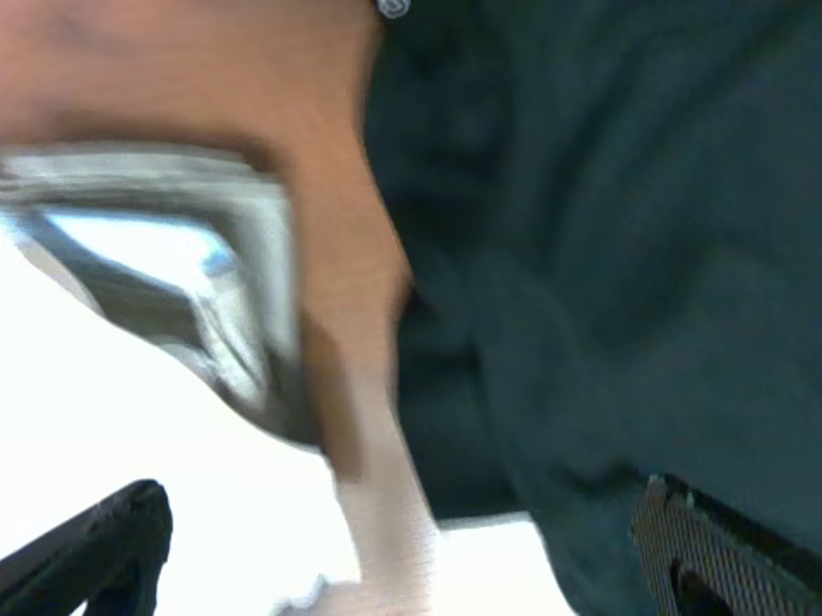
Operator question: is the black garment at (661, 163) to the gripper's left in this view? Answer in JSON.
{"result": false}
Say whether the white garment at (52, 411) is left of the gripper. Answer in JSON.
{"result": true}
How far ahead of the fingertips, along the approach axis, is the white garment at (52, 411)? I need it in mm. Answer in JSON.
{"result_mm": 135}
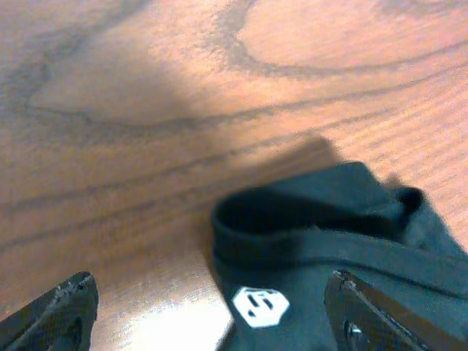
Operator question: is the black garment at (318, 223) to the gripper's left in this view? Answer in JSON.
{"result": false}
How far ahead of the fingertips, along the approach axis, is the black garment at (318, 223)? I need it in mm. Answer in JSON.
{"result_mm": 44}
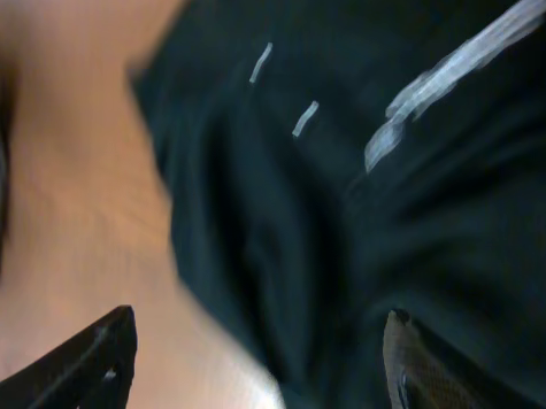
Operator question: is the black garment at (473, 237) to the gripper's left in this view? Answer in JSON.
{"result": false}
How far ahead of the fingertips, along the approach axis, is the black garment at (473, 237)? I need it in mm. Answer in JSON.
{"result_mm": 84}
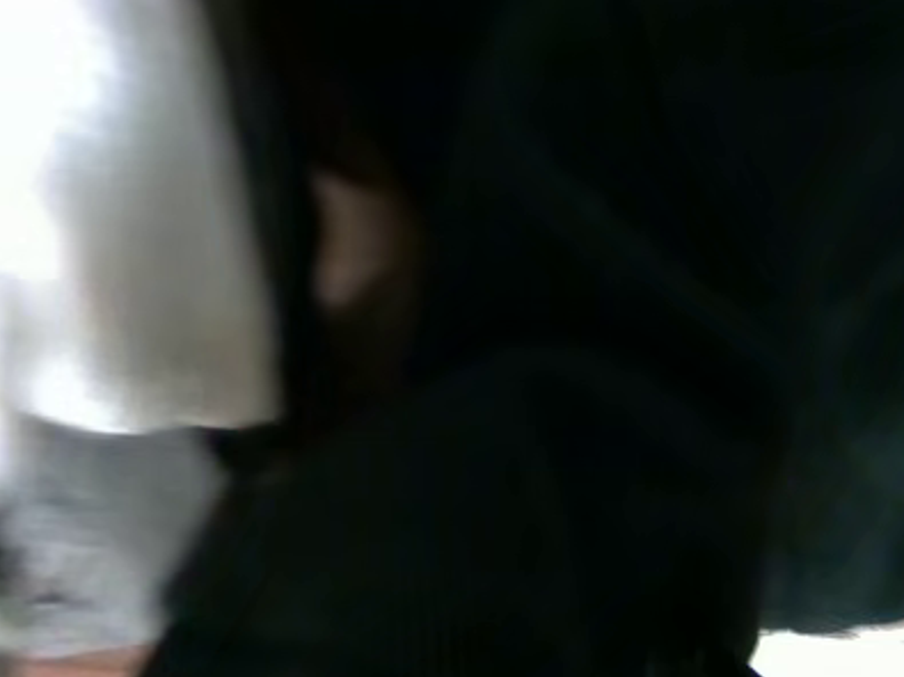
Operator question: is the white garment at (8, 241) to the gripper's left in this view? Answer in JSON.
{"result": true}
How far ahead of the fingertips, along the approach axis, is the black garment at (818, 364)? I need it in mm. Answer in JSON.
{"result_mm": 28}
